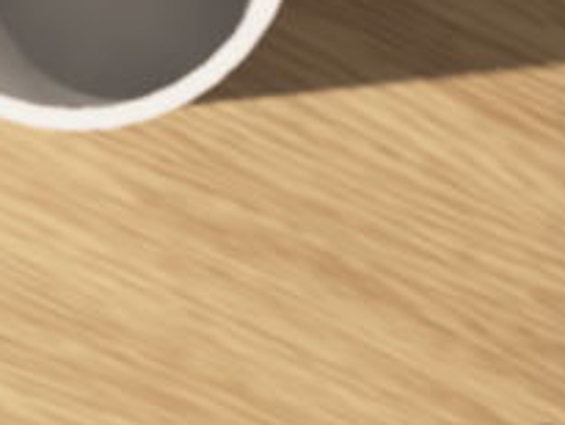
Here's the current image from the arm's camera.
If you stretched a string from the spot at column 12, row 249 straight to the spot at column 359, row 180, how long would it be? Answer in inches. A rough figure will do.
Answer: 4 in
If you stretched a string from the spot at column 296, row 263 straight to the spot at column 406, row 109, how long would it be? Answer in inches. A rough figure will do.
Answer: 2 in
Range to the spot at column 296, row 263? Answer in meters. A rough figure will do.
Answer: 0.25 m
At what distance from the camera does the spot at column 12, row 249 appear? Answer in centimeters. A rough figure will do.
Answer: 24 cm
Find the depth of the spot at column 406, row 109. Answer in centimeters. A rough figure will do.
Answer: 24 cm
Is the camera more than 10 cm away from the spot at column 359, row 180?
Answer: Yes
